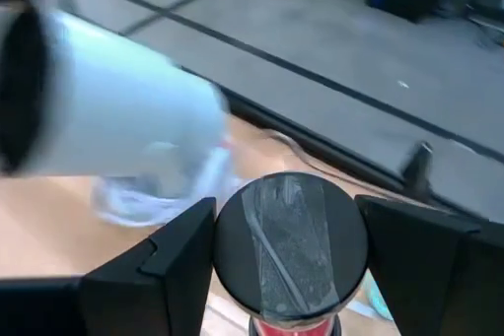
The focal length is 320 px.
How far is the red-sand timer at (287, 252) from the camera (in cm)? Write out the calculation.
Real span ≈ 4.5 cm
Endpoints: (231, 296), (354, 201)
Apparent span = √((354 - 231)² + (296 - 201)²) = 155 px
Depth = focal length · real span / apparent span = 320 · 4.5 / 155 = 9.3 cm
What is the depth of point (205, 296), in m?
0.088
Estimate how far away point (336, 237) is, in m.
0.091
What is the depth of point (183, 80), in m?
0.258
